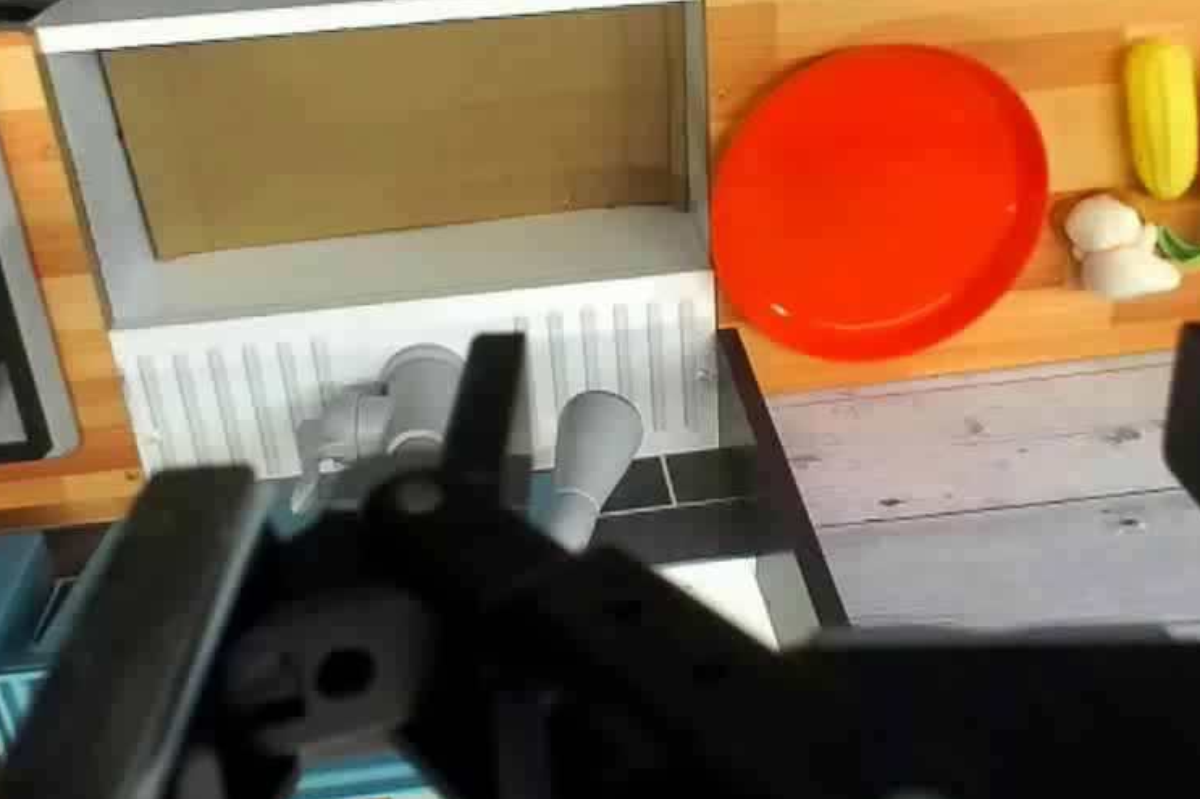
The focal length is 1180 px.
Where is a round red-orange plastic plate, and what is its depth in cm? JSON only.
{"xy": [881, 192], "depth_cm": 64.4}
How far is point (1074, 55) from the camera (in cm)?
63.1
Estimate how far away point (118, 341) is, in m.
0.646
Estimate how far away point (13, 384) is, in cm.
63.5
